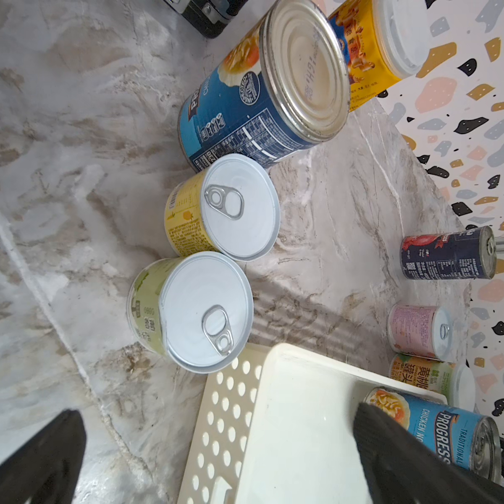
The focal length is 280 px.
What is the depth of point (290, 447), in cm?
30.8
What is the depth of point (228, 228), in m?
0.201
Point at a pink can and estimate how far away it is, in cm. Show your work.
Location: (419, 326)
Edges: (387, 329), (451, 334)
Span in pixels = √((451 - 387)² + (334 - 329)²) = 64 px
Actual span ≈ 9.5 cm
Depth = focal length × actual span / span in pixels = 280 × 9.5 / 64 = 41.6 cm
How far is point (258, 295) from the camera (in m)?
0.294
